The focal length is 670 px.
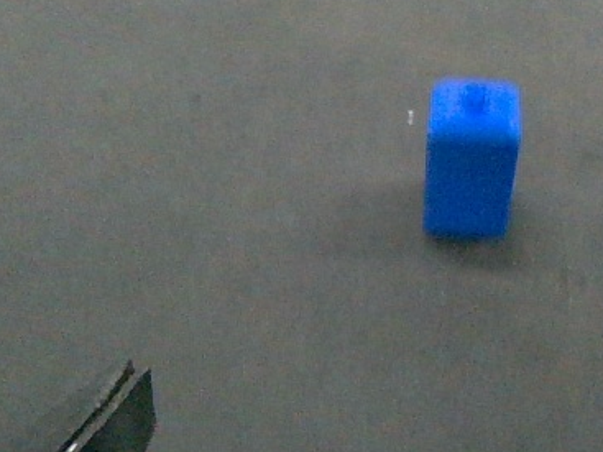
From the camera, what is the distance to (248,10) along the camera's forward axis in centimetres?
57.9

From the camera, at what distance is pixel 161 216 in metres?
0.396

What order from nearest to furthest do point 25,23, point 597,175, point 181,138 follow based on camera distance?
point 597,175 → point 181,138 → point 25,23

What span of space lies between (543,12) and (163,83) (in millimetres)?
313

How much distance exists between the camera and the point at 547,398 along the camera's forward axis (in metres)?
0.282

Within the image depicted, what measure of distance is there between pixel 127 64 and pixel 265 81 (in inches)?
4.60

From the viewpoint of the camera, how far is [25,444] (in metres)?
0.086

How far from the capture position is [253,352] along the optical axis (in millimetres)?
320

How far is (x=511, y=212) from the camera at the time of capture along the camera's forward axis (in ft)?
1.191

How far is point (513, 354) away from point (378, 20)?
33.8 centimetres

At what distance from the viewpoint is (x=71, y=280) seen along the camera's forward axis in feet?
1.209

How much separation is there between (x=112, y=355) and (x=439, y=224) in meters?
0.177

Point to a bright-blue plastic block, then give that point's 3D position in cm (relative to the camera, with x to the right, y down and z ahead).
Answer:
(474, 158), at (8.3, -3.3, 31.3)

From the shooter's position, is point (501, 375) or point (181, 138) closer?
point (501, 375)

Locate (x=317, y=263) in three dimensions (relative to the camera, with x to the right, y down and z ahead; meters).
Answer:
(0.009, 0.020, 0.354)

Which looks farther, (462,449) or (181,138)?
(181,138)

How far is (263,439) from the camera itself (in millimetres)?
289

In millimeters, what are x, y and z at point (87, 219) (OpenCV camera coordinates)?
(-124, -4, 402)
